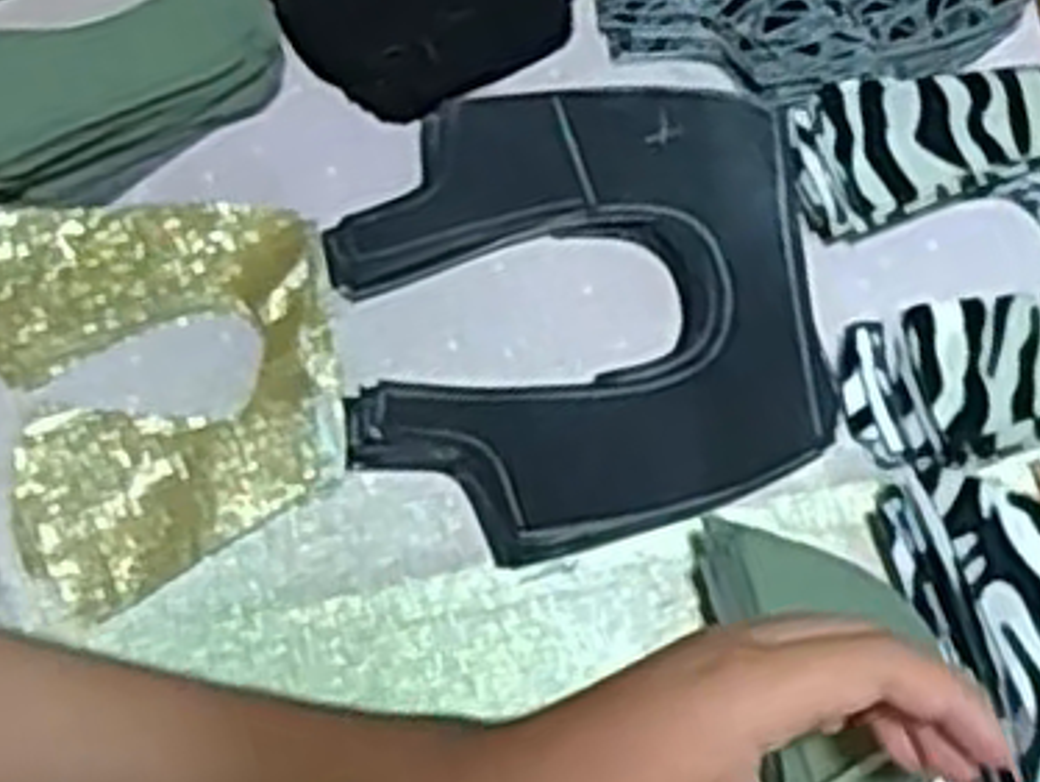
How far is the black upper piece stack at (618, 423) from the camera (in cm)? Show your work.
Edges: (345, 400), (835, 400)
True span ≈ 19.5 cm
Span in pixels = 835 - 345 = 490 px
Focal length ≈ 1600 px
Depth = focal length × true span / span in pixels = 1600 × 19.5 / 490 = 63.7 cm
